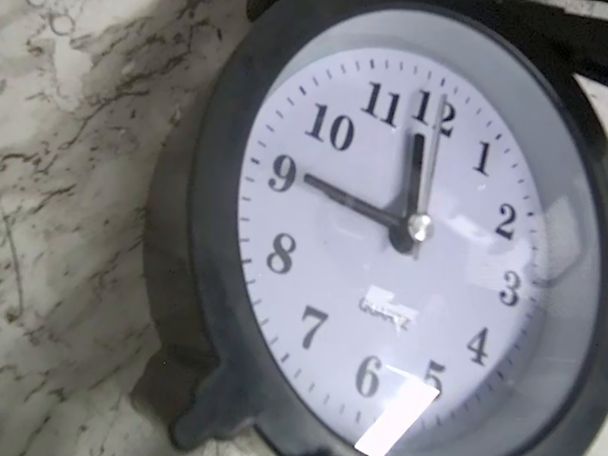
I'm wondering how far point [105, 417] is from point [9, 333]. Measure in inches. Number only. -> 1.0
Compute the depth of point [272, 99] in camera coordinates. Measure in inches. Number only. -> 4.5
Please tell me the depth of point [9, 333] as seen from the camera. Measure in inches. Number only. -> 4.3
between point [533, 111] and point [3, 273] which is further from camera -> point [533, 111]
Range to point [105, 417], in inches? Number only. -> 4.6
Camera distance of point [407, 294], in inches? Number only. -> 4.9
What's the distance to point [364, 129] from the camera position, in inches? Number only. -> 4.9
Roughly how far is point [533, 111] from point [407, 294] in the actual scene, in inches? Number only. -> 2.0
